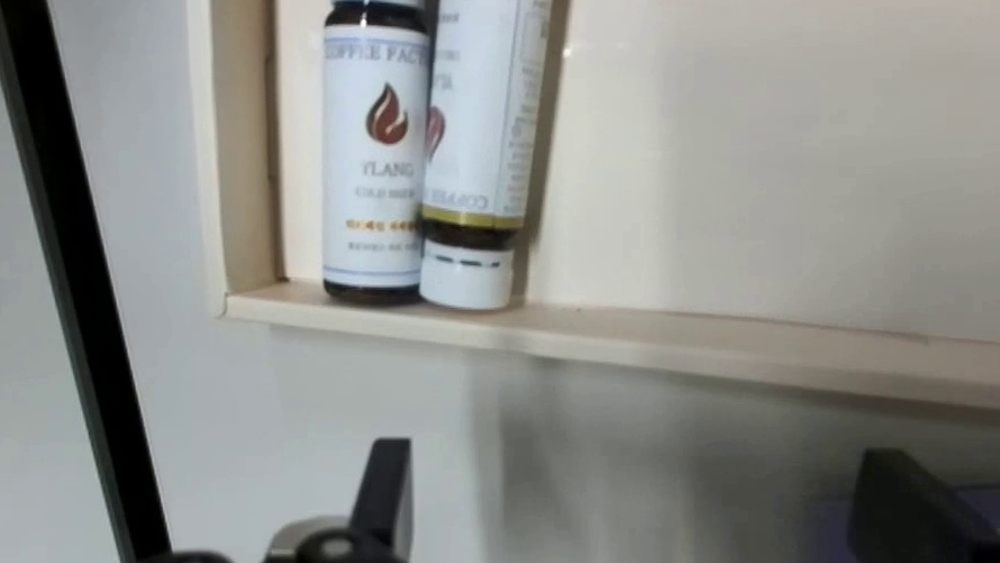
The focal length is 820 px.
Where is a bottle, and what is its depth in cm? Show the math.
Location: (375, 36)
Opposite edges: (322, 136), (422, 137)
Span in pixels = sqrt((422 - 322)**2 + (137 - 136)**2) = 100 px
Physical span ~ 2.3 cm
Distance = focal length * physical span / span in pixels = 820 * 2.3 / 100 = 18.9 cm
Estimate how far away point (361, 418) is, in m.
0.23
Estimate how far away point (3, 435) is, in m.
0.25
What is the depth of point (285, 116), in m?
0.21
